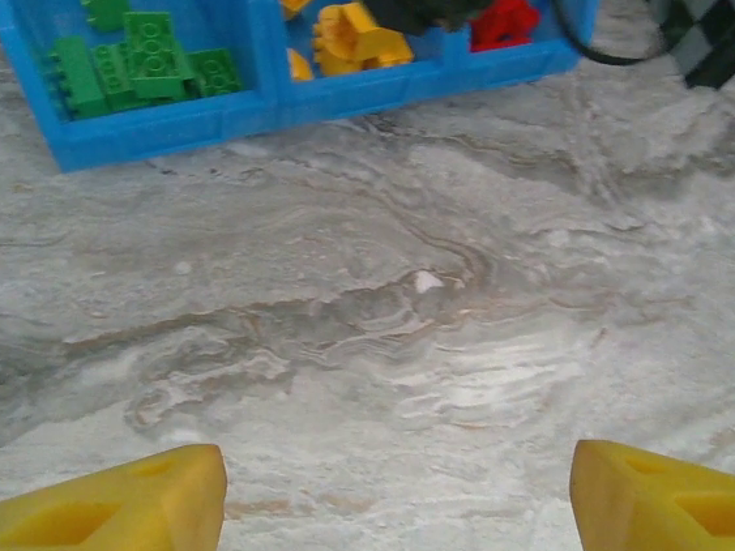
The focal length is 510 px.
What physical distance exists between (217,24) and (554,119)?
0.324 m

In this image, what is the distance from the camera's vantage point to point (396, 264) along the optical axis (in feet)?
1.314

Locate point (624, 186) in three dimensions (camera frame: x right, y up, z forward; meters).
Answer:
(0.248, 0.086, 0.482)

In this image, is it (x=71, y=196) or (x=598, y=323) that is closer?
(x=71, y=196)

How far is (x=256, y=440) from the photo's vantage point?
1.078 feet

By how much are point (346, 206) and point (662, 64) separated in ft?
1.427

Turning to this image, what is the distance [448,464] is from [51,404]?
253 mm

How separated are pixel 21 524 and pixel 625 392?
16.20 inches

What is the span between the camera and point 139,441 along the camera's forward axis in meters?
0.316

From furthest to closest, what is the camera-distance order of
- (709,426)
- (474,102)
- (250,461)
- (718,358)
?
1. (474,102)
2. (718,358)
3. (709,426)
4. (250,461)

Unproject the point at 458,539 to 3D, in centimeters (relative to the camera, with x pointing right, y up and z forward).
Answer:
(5.9, -17.0, 32.5)

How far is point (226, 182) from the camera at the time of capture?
403 mm

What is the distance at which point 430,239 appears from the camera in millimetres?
416

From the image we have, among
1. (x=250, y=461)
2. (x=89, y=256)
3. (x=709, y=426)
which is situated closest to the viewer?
(x=250, y=461)

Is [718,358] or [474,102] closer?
[718,358]

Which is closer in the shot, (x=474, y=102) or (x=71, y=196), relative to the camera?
(x=71, y=196)

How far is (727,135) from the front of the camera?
543 mm

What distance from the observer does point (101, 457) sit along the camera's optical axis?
1.013 feet

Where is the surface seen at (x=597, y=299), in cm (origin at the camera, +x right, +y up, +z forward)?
(19.3, -2.0, 42.2)

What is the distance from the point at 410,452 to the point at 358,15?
1.106 feet

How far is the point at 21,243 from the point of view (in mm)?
354

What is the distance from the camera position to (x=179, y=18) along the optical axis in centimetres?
45.9

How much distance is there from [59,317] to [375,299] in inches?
8.32
